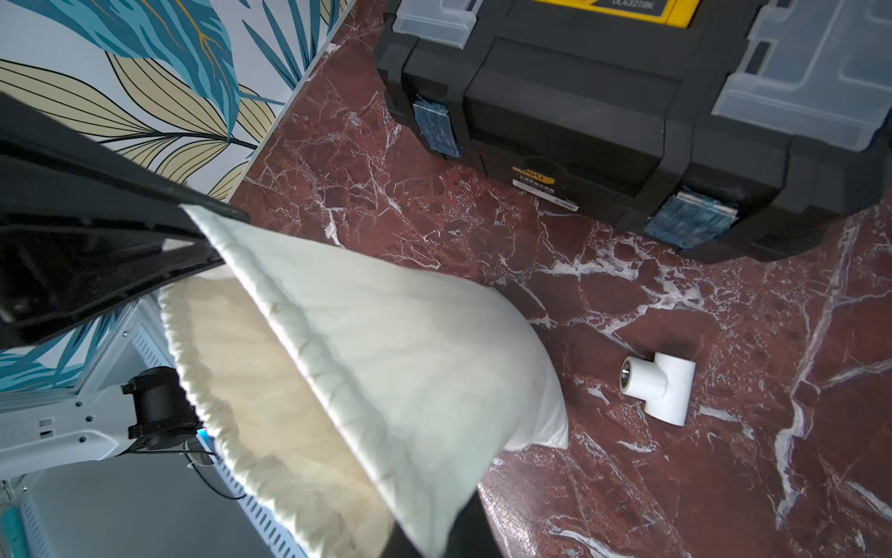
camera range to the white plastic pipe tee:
12.5 inches
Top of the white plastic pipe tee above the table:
1.4 inches
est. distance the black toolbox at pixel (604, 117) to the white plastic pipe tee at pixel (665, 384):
9.9 inches
